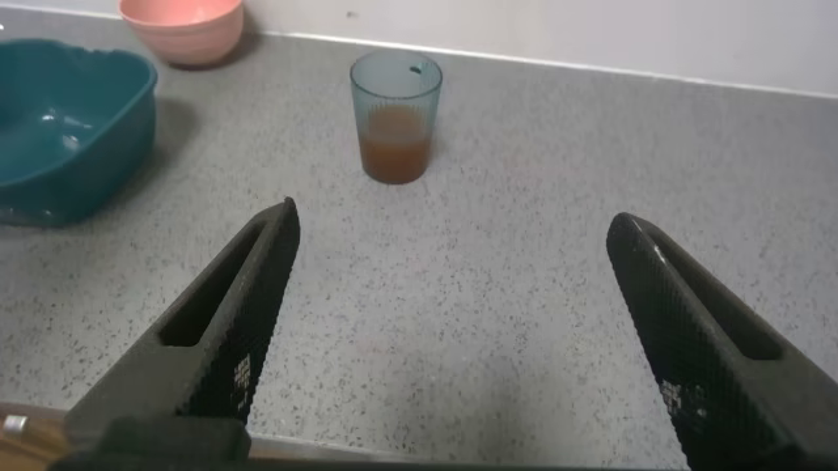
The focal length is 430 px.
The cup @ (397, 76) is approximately 75 mm in width.
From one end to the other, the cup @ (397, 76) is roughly 131 mm.
